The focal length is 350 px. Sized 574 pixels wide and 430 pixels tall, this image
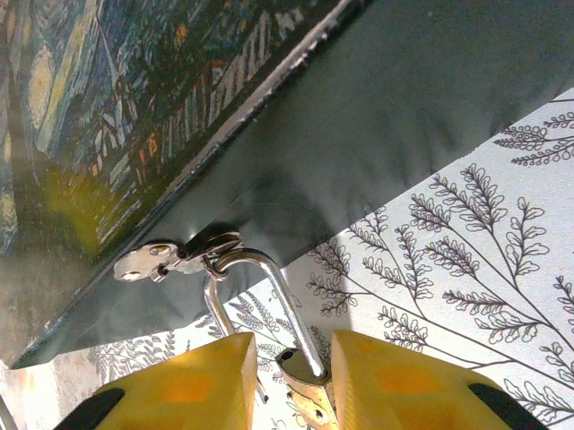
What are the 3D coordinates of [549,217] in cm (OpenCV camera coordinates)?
(7.4, 0.1, 9.8)

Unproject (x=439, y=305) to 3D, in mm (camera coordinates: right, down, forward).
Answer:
(50, 30, 116)

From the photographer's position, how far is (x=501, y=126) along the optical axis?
4.06 inches

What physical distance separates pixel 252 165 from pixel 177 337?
7.11 inches

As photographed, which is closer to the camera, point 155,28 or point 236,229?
point 155,28

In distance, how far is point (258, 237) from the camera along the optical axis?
0.360ft

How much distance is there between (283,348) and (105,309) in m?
0.08

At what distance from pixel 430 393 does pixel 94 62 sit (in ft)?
0.38

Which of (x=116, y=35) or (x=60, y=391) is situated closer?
(x=116, y=35)

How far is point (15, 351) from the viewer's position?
0.14 m

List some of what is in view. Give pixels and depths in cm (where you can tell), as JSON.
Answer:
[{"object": "silver clasp", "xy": [175, 255], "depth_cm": 9.1}, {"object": "painted blue box", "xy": [359, 107], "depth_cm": 6.5}, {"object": "padlock", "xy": [312, 396], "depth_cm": 12.6}, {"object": "silver shackle", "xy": [289, 300]}]

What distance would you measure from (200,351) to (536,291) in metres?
0.09

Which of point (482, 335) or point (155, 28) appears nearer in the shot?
point (155, 28)

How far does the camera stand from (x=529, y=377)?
9.9cm

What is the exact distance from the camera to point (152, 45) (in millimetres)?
76

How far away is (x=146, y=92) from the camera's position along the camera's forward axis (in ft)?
0.25

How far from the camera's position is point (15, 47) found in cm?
16.2

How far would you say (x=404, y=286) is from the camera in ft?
0.41
